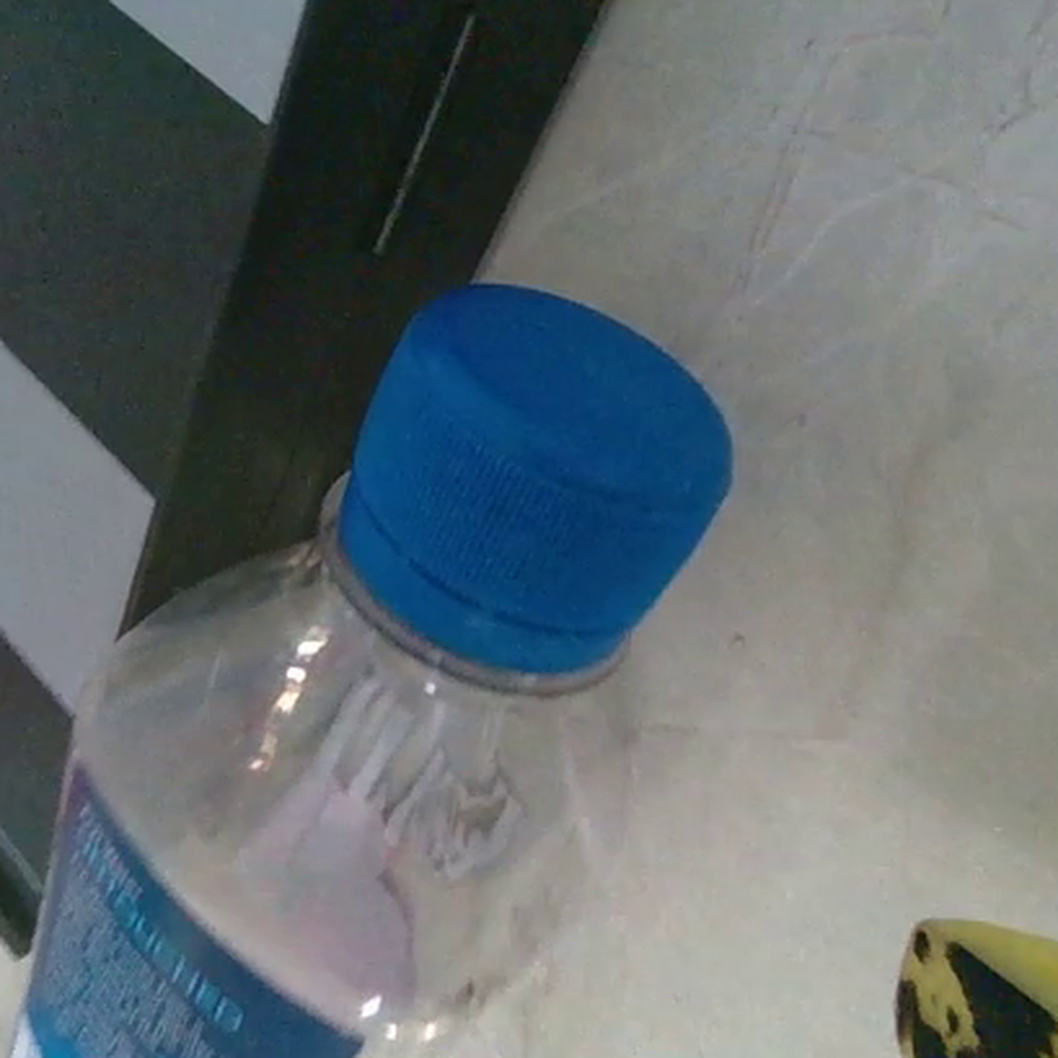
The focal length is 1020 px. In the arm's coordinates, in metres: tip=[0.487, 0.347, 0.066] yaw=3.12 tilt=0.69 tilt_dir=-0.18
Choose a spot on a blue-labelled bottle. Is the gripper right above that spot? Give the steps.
Blue-labelled bottle: pixel (345, 795)
Where the gripper would land: (438, 976)
Error right in the image ~ -0.009 m
Error up in the image ~ 0.016 m
Image right, in the arm's axes = (cos(yaw), sin(yaw)) = (cos(3.12), sin(3.12)) = (-1.000, 0.022)
Image up, in the arm's axes = (-sin(yaw), cos(yaw)) = (-0.022, -1.000)
Move = error right * image right + error up * image up = -0.009 * (-1.000, 0.022) + 0.016 * (-0.022, -1.000) = (0.009, -0.016) m
Target = tip + move = (0.487, 0.347) + (0.009, -0.016) = (0.496, 0.331) m
Length of the move = sqrt(0.009**2 + (-0.016)**2) = 0.018 m
Lined up (within 0.02 m)? 0.018 < 0.02, so yes
